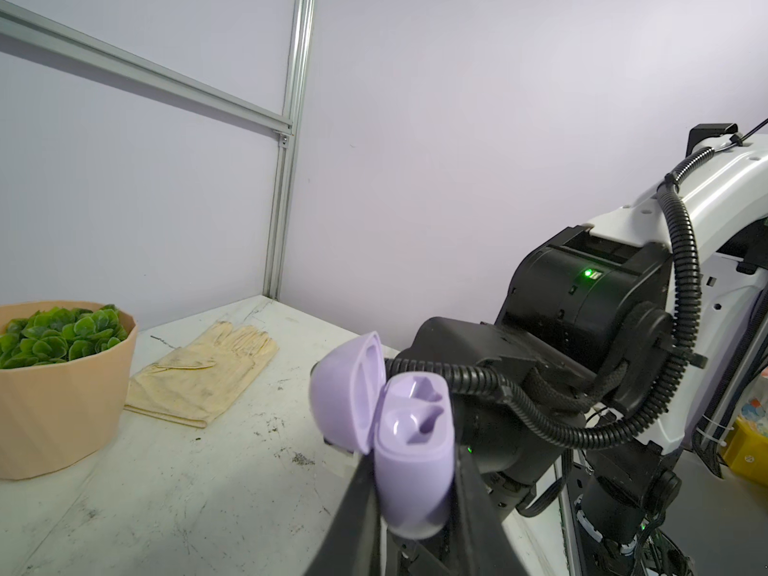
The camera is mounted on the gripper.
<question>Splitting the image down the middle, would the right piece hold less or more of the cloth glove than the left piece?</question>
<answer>Less</answer>
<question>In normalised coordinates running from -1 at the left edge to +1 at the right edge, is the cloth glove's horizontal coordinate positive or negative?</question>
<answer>Negative</answer>
